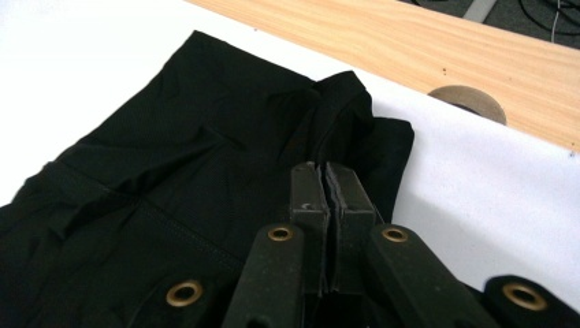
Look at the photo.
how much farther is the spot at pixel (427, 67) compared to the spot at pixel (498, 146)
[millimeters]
57 mm

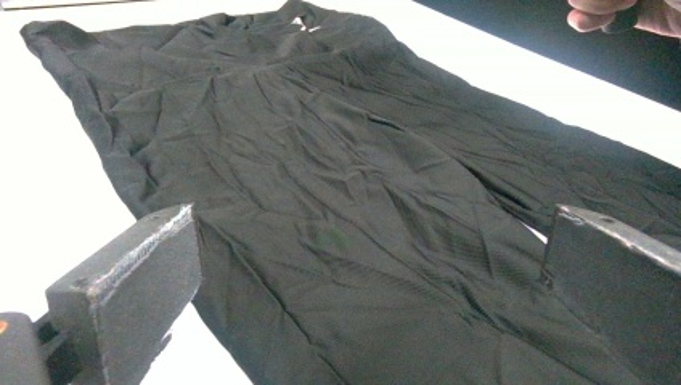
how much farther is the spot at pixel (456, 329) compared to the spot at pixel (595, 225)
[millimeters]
100 mm

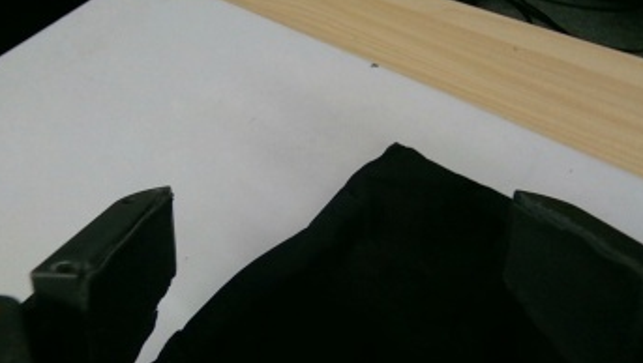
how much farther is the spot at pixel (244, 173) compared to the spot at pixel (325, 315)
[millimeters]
47 mm

